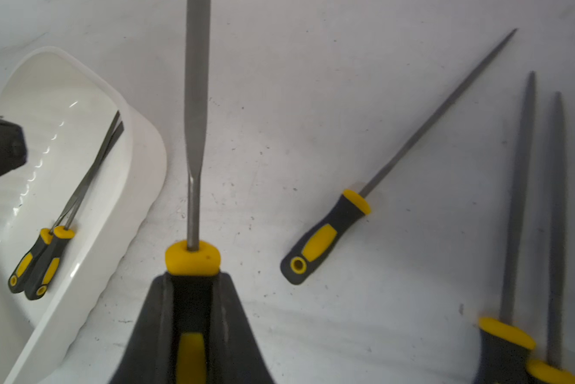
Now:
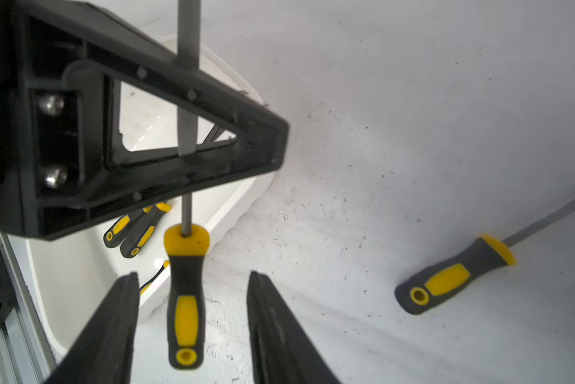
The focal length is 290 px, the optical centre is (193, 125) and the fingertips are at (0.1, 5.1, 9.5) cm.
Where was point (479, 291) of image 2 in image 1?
[348, 246]
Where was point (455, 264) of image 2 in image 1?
[324, 226]
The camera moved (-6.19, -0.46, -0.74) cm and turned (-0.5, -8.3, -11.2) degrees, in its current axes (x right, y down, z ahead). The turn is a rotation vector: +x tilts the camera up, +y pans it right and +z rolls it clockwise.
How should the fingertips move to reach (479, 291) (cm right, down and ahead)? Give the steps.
Same point in image 1: (348, 246)
Lens distortion: small
Corrected for the turn = (348, 246) rotated by (0.5, 8.3, 11.2) degrees = (376, 288)
Shift in x = 376 - 479 = -103 px
Pixels from centre = 376 - 193 = 183 px
Depth = (focal length * move right - pixels from centre * move ahead) / shift = (290 * (-6.19) - 183 * (-0.74)) / (-103) = (-1795.1 - (-135.42)) / (-103) = -1659.68 / (-103) = 16.1 cm
Right of the camera: about 15.9 cm
Down from the camera: about 8.6 cm
From the fingertips = (right, down, depth) - fingertips = (15.9, 8.6, 16.1) - (0.1, 5.1, 9.5) = (15.8, 3.5, 6.6) cm
Would the fingertips close on that exact spot? no
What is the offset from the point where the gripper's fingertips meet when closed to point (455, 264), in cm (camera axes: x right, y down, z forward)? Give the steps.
Same point in image 1: (324, 226)
Lens distortion: small
Corrected for the turn = (324, 226) rotated by (0.5, 8.3, 11.2) degrees = (353, 260)
Shift in x = 353 - 455 = -102 px
Pixels from centre = 353 - 193 = 160 px
Depth = (focal length * move right - pixels from centre * move ahead) / shift = (290 * (-6.19) - 160 * (-0.74)) / (-102) = (-1795.1 - (-118.4)) / (-102) = -1676.7 / (-102) = 16.4 cm
Right of the camera: about 14.9 cm
Down from the camera: about 7.4 cm
From the fingertips = (right, down, depth) - fingertips = (14.9, 7.4, 16.4) - (0.1, 5.1, 9.5) = (14.8, 2.3, 6.9) cm
Would the fingertips close on that exact spot? no
